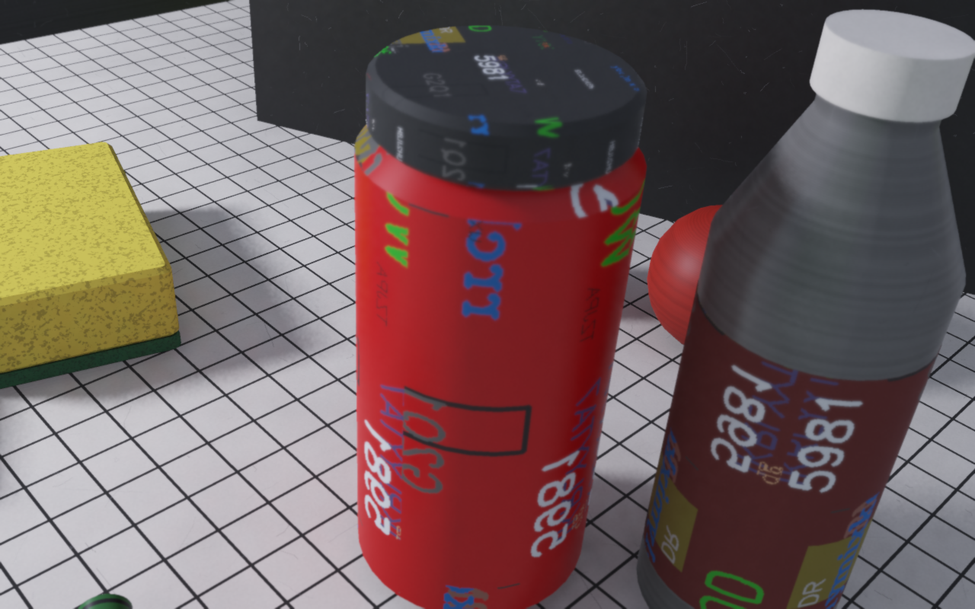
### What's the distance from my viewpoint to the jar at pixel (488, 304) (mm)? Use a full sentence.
The jar at pixel (488, 304) lies at roughly 218 mm from the camera.

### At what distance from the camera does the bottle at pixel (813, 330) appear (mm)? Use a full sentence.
The distance from the camera to the bottle at pixel (813, 330) is 215 mm.

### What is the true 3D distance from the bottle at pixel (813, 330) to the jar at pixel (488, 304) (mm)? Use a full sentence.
Measured point to point, the bottle at pixel (813, 330) and the jar at pixel (488, 304) are 70 mm apart.

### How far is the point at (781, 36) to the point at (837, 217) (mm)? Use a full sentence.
In the real scene, the point at (781, 36) and the point at (837, 217) are separated by 238 mm, point to point.

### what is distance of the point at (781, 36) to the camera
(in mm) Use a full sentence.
The z-distance from the camera to the point at (781, 36) is 422 mm.

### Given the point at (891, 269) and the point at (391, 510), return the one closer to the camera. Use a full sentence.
Of the point at (891, 269) and the point at (391, 510), nearest the camera position is the point at (891, 269).

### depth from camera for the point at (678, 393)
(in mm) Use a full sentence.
The camera is separated from the point at (678, 393) by 259 mm.

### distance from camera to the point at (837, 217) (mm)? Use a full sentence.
Relative to the camera, the point at (837, 217) sits at a depth of 209 mm.

